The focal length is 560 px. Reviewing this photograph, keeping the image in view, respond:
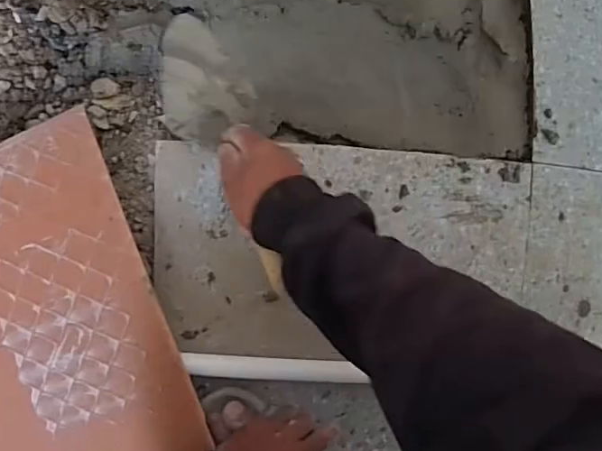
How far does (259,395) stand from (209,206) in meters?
0.20

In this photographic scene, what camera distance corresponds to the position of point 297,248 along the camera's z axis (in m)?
0.40

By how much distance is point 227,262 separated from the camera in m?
0.53

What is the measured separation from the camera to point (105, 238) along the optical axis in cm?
47.7

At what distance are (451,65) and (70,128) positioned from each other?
385mm

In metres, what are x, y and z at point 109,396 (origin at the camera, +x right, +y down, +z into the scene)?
(-0.179, 0.163, 0.488)

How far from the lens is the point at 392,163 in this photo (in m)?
0.55

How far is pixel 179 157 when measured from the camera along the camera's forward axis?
51.3 centimetres

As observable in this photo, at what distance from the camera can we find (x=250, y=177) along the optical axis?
0.44 meters

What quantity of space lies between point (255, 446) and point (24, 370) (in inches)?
9.16

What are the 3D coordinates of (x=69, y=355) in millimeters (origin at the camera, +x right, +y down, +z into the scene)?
(-214, 122, 478)

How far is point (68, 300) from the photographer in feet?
1.56

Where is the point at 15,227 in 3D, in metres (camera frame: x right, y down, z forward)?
(-0.258, -0.001, 0.459)

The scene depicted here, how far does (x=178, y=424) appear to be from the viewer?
49.9 centimetres

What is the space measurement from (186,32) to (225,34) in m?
0.04

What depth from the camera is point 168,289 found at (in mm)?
530
